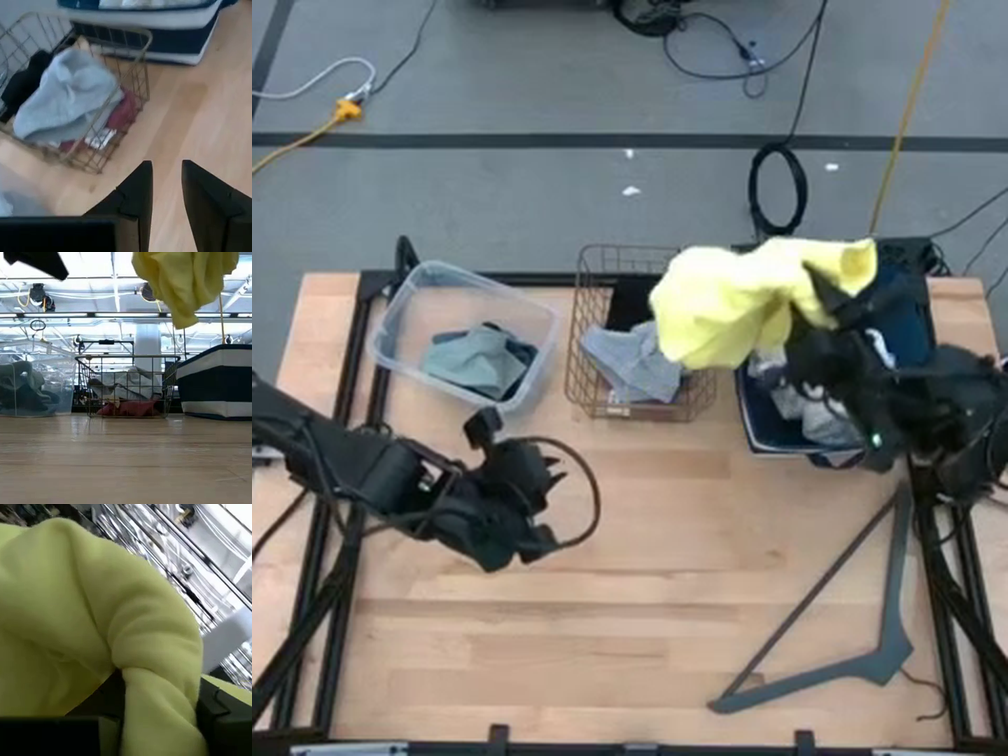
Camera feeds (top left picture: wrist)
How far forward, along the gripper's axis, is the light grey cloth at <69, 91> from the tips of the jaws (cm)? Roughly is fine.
23cm from the fingertips.
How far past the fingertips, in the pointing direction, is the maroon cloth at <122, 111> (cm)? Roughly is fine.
Looks like 25cm.
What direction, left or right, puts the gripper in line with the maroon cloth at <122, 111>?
Looks like left.
